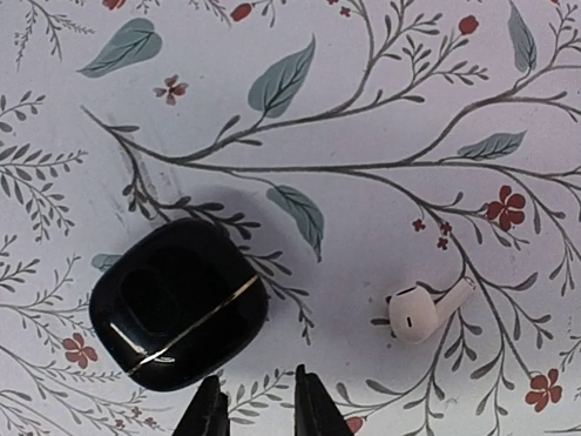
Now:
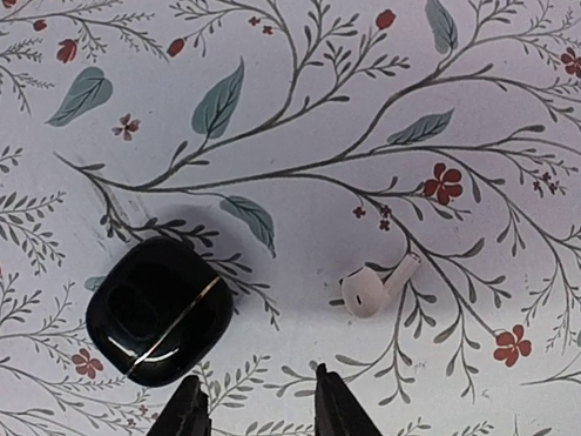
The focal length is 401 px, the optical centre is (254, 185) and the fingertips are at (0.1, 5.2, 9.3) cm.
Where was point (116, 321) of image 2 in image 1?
[127, 309]
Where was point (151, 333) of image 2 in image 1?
[169, 329]
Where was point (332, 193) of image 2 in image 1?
[393, 199]
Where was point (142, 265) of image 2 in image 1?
[169, 249]
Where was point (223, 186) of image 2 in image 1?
[273, 172]
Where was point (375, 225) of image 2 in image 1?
[432, 241]
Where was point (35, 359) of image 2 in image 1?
[20, 335]
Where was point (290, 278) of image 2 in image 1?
[333, 287]
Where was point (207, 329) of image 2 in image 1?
[233, 335]
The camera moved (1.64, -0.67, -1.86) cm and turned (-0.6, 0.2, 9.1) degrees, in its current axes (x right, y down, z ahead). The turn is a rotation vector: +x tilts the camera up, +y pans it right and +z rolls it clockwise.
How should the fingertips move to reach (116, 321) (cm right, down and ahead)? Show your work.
Match in image 1: (127, 309)
Lens distortion: too large to triangulate
Depth ≈ 12.6 cm
Right of the camera ≈ -4.7 cm
Down from the camera ≈ 4.6 cm
Offset = (right, down, depth) - fingertips = (-4.7, 4.6, 12.6) - (0.1, 5.2, 9.3) = (-4.8, -0.6, 3.3) cm
Is that point where the fingertips would close? no
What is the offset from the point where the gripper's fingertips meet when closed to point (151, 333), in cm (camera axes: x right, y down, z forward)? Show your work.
Match in image 1: (169, 329)
Lens distortion: too large to triangulate
Depth ≈ 12.4 cm
Right of the camera ≈ -3.4 cm
Down from the camera ≈ 4.9 cm
Offset = (right, down, depth) - fingertips = (-3.4, 4.9, 12.4) - (0.1, 5.2, 9.3) = (-3.5, -0.3, 3.1) cm
Is that point where the fingertips would close? no
